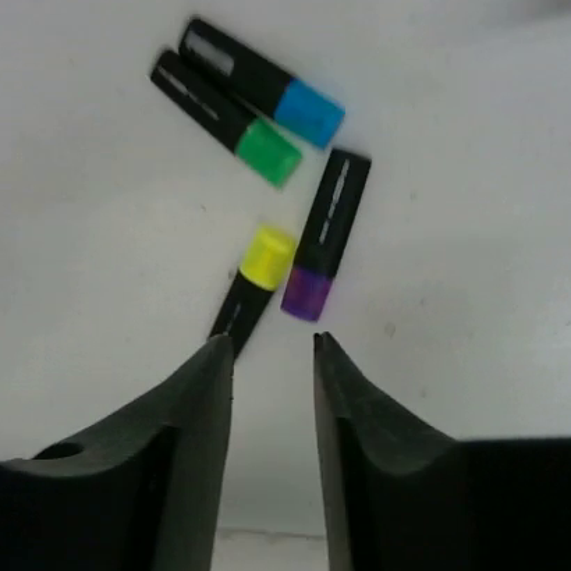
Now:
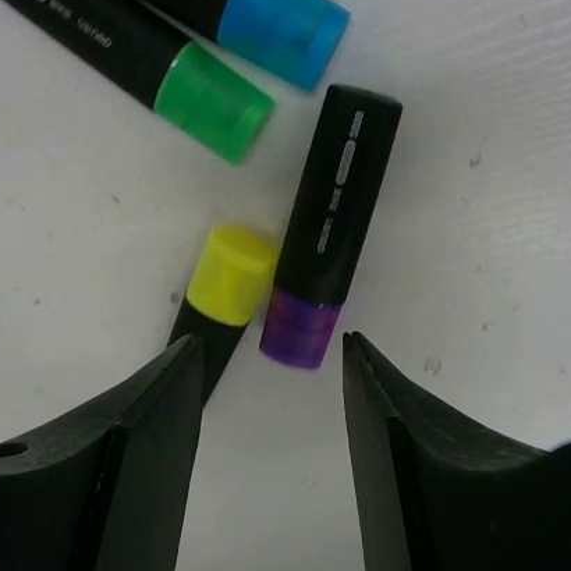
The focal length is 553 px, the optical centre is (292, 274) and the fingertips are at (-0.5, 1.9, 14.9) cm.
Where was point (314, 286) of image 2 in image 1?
[317, 263]
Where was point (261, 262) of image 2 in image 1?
[286, 248]
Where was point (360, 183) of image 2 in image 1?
[346, 202]
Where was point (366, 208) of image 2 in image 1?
[350, 217]
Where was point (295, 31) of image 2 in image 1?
[316, 117]
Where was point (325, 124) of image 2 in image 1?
[328, 169]
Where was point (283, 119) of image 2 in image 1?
[306, 164]
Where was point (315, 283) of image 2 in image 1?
[318, 261]
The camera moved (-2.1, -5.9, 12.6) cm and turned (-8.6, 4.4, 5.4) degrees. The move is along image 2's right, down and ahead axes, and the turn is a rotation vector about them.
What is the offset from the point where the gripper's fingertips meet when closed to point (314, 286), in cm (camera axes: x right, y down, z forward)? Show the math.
Match in image 1: (317, 263)
Lens distortion: small
With the camera's turn undone = (317, 263) rotated by (8.6, -4.4, -5.4) degrees = (269, 179)
Parallax in y = 179 - 286 = -107 px
Pixels from centre = 179 - 274 = -95 px
Depth = (focal length × move down - pixels from centre × move ahead) / parallax = (553 × (-5.9) - (-95) × 12.6) / (-107) = (-3262.7 - (-1197)) / (-107) = -2065.7 / (-107) = 19.3 cm
Right of the camera = (x - centre x) × depth / focal length = (314 - 292) × 19.3 / 553 = 0.8 cm
Down from the camera = (y - centre y) × depth / focal length = (286 - 274) × 19.3 / 553 = 0.4 cm
From the fingertips = (right, down, depth) - fingertips = (0.8, 0.4, 19.3) - (-0.5, 1.9, 14.9) = (1.3, -1.5, 4.4) cm
Between the fingers? no
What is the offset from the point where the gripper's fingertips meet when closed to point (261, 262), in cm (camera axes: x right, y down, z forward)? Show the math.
Match in image 1: (286, 248)
Lens distortion: small
With the camera's turn undone = (286, 248) rotated by (8.6, -4.4, -5.4) degrees = (236, 166)
Parallax in y = 166 - 262 = -96 px
Pixels from centre = 166 - 274 = -108 px
Depth = (focal length × move down - pixels from centre × move ahead) / parallax = (553 × (-5.9) - (-108) × 12.6) / (-96) = (-3262.7 - (-1360.8)) / (-96) = -1901.9 / (-96) = 19.8 cm
Right of the camera = (x - centre x) × depth / focal length = (261 - 292) × 19.8 / 553 = -1.1 cm
Down from the camera = (y - centre y) × depth / focal length = (262 - 274) × 19.8 / 553 = -0.4 cm
From the fingertips = (right, down, depth) - fingertips = (-1.1, -0.4, 19.8) - (-0.5, 1.9, 14.9) = (-0.6, -2.3, 4.9) cm
Between the fingers? no
